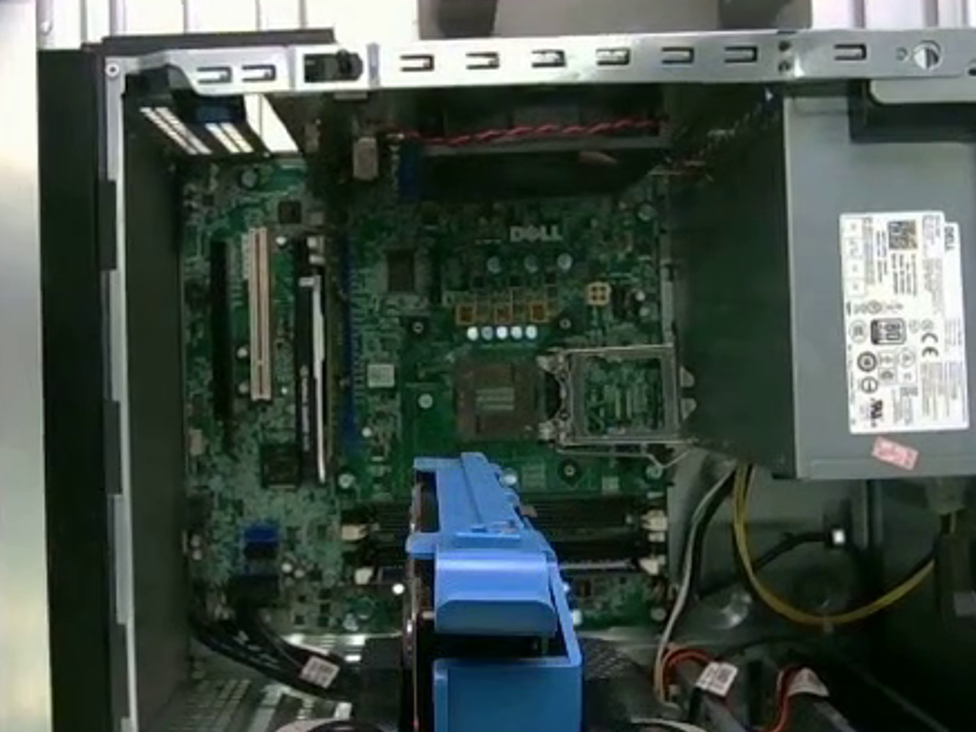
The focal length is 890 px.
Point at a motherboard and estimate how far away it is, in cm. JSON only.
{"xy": [377, 325], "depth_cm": 45.4}
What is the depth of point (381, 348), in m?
0.453
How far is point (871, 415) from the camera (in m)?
0.311
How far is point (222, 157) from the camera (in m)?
0.451
